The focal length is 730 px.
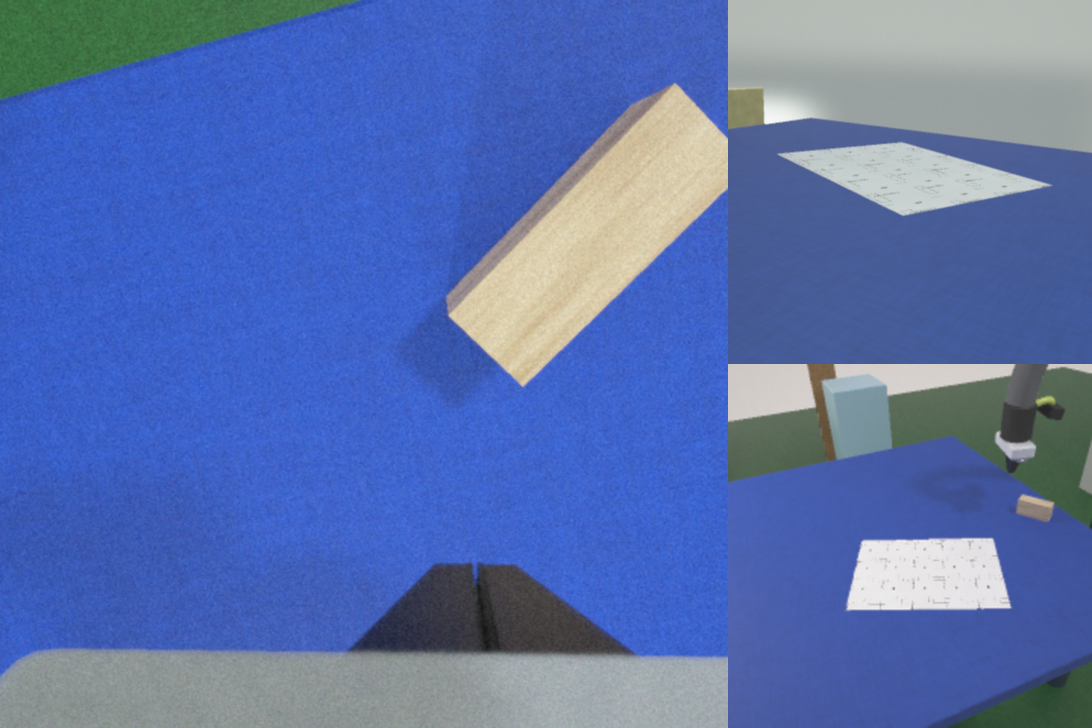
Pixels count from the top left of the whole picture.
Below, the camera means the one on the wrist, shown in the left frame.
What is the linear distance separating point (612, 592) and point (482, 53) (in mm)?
176

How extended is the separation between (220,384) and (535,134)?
4.88 inches

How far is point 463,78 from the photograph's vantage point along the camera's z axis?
21.0 centimetres

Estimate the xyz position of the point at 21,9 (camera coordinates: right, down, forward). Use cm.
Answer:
(-46.5, -48.3, 102.6)

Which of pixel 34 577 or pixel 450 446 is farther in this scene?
pixel 34 577

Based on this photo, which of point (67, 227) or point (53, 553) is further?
point (53, 553)

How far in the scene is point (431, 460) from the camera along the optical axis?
0.24 metres

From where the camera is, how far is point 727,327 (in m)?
0.22

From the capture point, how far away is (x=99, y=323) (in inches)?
9.32

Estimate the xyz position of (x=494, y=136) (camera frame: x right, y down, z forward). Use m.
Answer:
(0.038, -0.067, 0.213)

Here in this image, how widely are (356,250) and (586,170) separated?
74 mm

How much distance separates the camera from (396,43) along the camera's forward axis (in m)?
0.21

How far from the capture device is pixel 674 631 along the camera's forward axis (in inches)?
9.51

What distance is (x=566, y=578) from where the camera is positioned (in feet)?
0.79

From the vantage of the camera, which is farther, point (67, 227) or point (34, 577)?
point (34, 577)

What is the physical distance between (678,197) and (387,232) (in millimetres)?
84

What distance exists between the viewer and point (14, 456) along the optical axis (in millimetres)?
250
